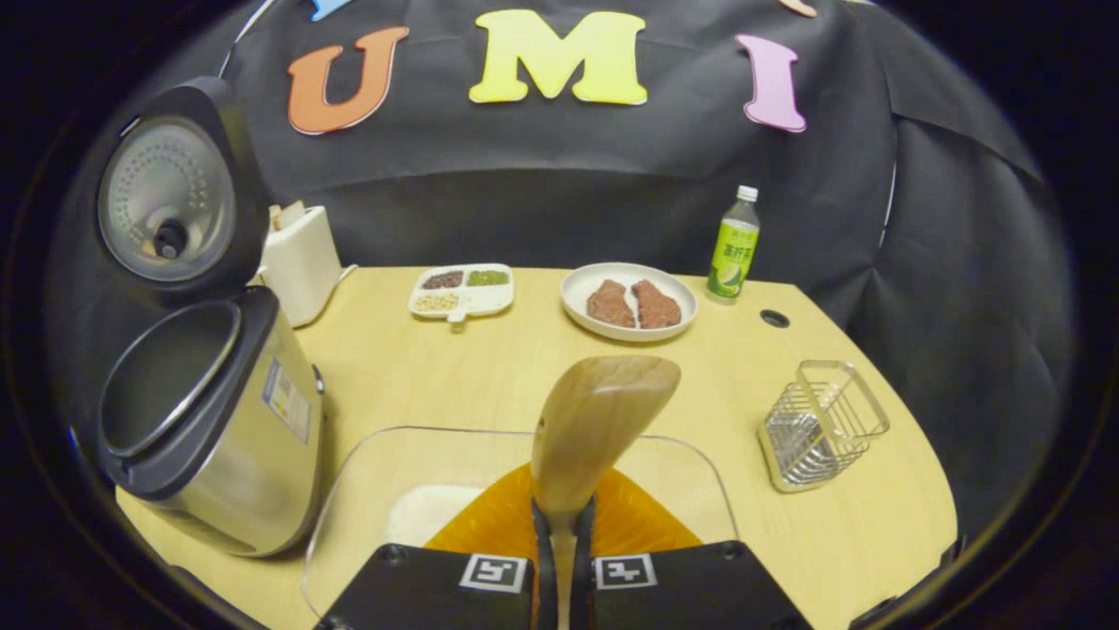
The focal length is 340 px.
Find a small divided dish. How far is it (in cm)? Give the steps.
Pixel: (468, 289)
Edges: (410, 297), (513, 289)
Span in the image = √((513 − 410)² + (297 − 289)²) = 103 px
True span ≈ 16.2 cm
Depth = focal length × true span ÷ span in the image = 340 × 16.2 ÷ 103 = 53.5 cm
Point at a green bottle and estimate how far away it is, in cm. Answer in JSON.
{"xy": [740, 227], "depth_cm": 44.6}
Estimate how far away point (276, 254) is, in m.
0.347
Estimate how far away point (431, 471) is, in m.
0.262
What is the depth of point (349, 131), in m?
0.504
